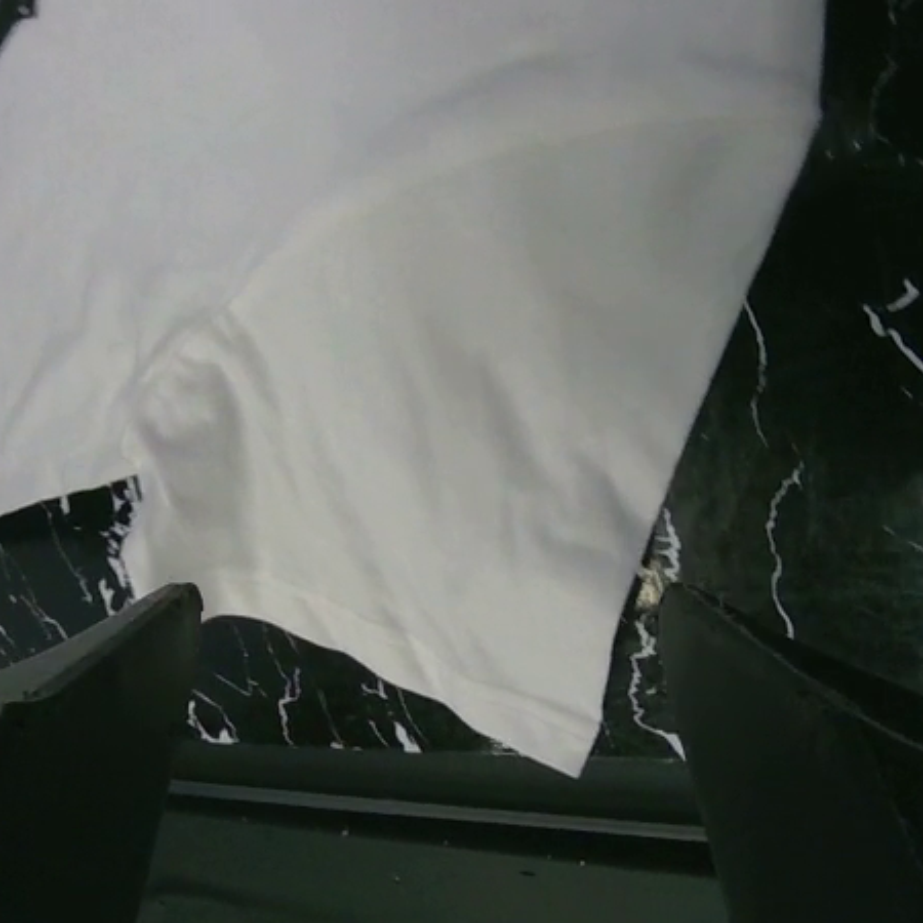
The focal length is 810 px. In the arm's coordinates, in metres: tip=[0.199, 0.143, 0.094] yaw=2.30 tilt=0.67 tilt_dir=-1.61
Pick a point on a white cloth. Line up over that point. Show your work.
White cloth: at (380, 275)
Going straight down, the gripper lands at: (586, 459)
Gap right in the image: about -0.061 m
Gap up in the image: about 0.044 m
Image right, in the arm's axes = (cos(yaw), sin(yaw)) = (cos(2.30), sin(2.30)) = (-0.666, 0.746)
Image up, in the arm's axes = (-sin(yaw), cos(yaw)) = (-0.746, -0.666)
Move = gap right * image right + gap up * image up = -0.061 * (-0.666, 0.746) + 0.044 * (-0.746, -0.666) = (0.008, -0.075) m
Target = tip + move = (0.199, 0.143) + (0.008, -0.075) = (0.207, 0.068) m
Distance to move = sqrt(0.008^2 + (-0.075)^2) = 0.075 m
Lined up before the move (within 0.02 m)? 0.075 >= 0.02, so no
